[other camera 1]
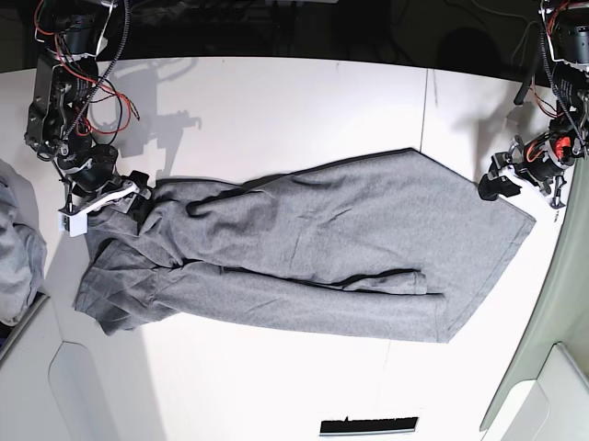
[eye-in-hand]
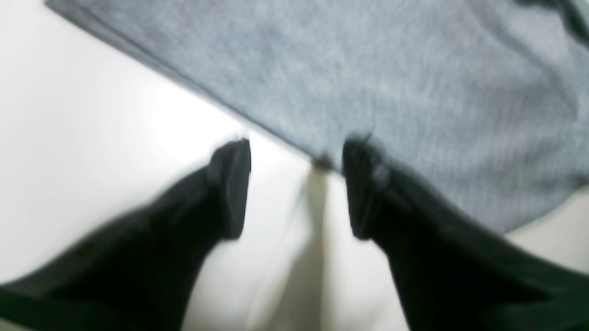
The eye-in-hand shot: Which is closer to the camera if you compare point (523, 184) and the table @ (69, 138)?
table @ (69, 138)
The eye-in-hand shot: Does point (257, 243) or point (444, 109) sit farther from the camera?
point (444, 109)
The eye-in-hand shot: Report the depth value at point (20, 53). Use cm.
9.7
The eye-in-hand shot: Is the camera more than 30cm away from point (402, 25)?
nope
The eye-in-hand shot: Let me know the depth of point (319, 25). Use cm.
14.0
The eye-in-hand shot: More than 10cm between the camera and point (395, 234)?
nope
